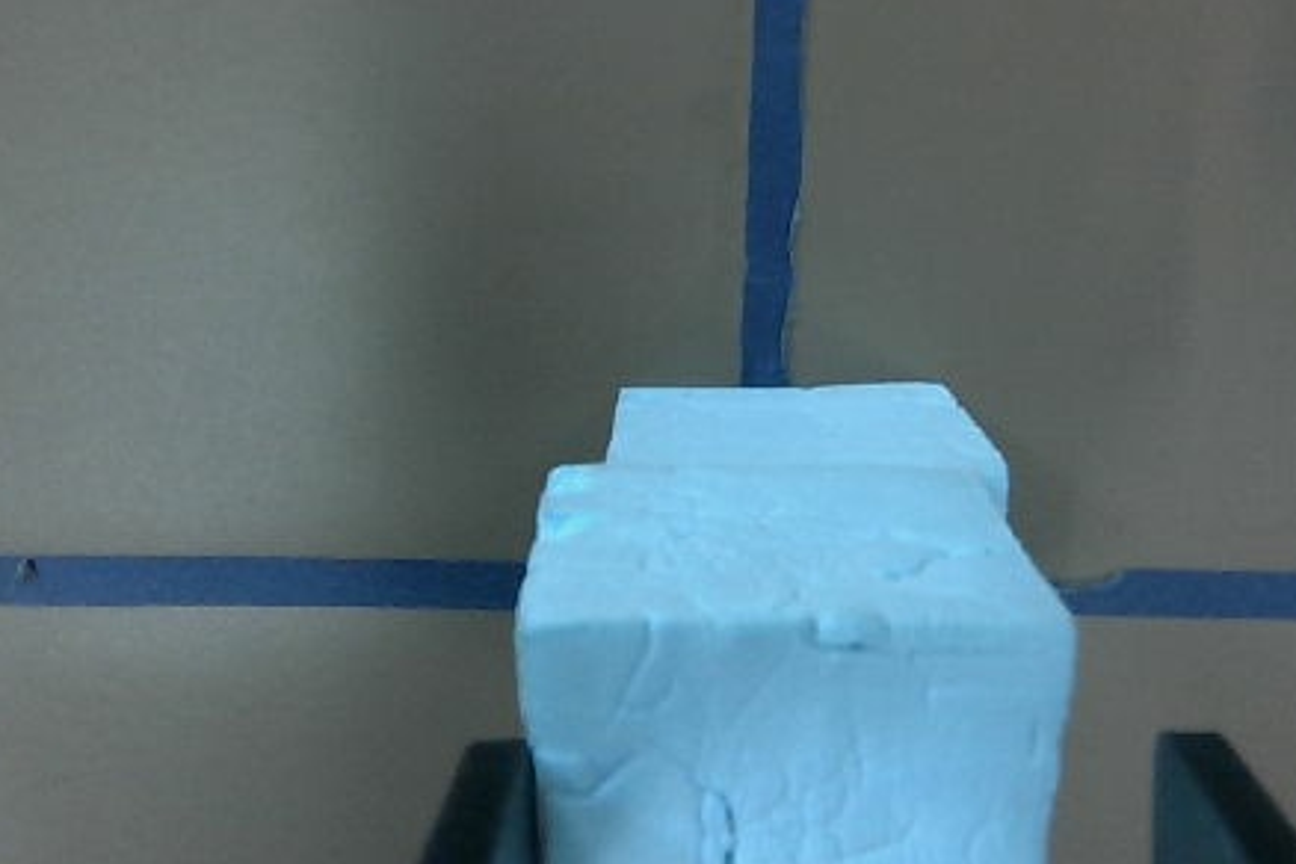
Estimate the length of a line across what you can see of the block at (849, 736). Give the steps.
Actual size ≈ 6.4 cm
Edges: (531, 736), (1057, 736)
Size in the image = 1057 - 531 = 526 px
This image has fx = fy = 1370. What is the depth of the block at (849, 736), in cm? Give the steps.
Distance from the camera = focal length × actual size / size in the image = 1370 × 6.4 / 526 = 16.7 cm
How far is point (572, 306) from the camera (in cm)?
27.5
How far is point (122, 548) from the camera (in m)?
0.279
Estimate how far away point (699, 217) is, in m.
0.274
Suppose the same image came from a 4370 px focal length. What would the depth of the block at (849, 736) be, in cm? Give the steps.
Distance from the camera = focal length × actual size / size in the image = 4370 × 6.4 / 526 = 53.2 cm
